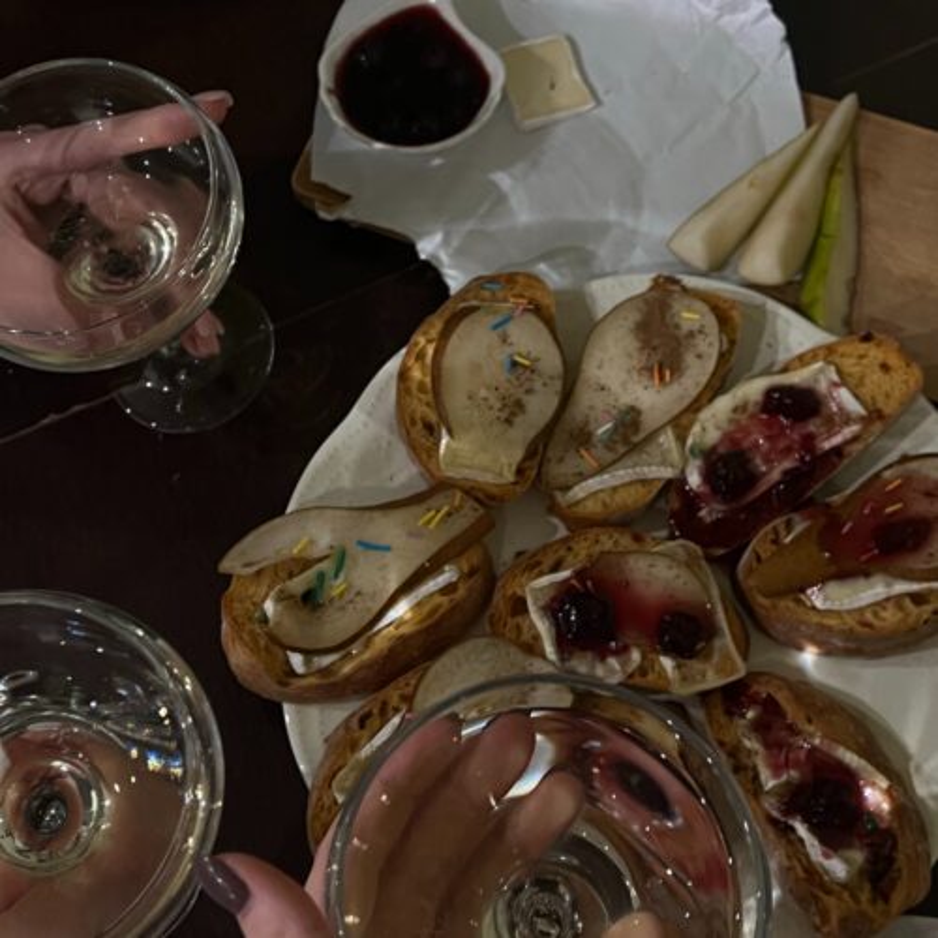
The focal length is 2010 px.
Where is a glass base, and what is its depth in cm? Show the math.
Pixel: (205, 379)
Endpoints: (143, 424), (269, 319)
Apparent size = √((269 − 143)² + (424 − 319)²) = 164 px
Physical size ≈ 6.5 cm
Depth = focal length × physical size ÷ apparent size = 2010 × 6.5 ÷ 164 = 79.7 cm
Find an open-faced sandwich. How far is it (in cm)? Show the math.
Pixel: (353, 593)
Endpoints: (224, 644), (490, 528)
Apparent size = √((490 − 224)² + (644 − 528)²) = 290 px
Physical size ≈ 10.5 cm
Depth = focal length × physical size ÷ apparent size = 2010 × 10.5 ÷ 290 = 72.8 cm
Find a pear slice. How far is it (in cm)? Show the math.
Pixel: (353, 561)
Endpoints: (265, 603), (484, 511)
Apparent size = √((484 − 265)² + (603 − 511)²) = 238 px
Physical size ≈ 8.6 cm
Depth = focal length × physical size ÷ apparent size = 2010 × 8.6 ÷ 238 = 72.6 cm
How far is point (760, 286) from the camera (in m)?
0.78
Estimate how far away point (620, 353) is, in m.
0.75
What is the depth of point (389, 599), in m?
0.72
